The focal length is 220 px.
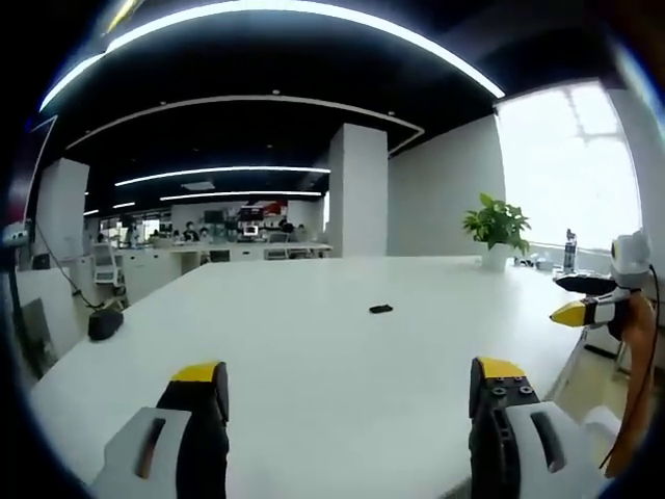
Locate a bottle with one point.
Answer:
(569, 253)

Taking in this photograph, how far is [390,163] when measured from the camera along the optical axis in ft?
14.052

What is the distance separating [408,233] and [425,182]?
98.7 cm

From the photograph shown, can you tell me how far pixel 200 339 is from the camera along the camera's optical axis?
253 mm

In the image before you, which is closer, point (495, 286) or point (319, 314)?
point (319, 314)

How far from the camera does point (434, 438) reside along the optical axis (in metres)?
0.115

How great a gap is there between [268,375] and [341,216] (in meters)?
3.102

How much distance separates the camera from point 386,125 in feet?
9.803

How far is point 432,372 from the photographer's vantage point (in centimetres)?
20.4

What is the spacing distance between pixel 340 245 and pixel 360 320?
2.932 meters

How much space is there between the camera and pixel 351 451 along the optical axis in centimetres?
11.1

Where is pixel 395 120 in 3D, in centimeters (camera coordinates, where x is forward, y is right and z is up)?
(271.1, 77.9, 211.7)

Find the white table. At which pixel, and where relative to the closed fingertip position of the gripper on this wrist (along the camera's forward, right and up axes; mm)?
(311, 344), offset (151, -39, -58)

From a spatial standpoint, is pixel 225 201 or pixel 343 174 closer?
pixel 343 174

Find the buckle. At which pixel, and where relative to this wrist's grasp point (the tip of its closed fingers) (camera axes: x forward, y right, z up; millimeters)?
(380, 309), offset (284, 75, -38)

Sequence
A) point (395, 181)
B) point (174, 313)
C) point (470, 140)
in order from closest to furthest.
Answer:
1. point (174, 313)
2. point (470, 140)
3. point (395, 181)

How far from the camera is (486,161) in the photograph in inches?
83.21

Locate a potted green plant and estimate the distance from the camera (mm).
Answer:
(497, 232), 837 mm

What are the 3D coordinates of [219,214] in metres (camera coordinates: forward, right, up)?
(4.919, -3.155, 1.228)

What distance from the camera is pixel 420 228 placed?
356.6cm

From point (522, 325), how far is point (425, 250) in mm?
3365
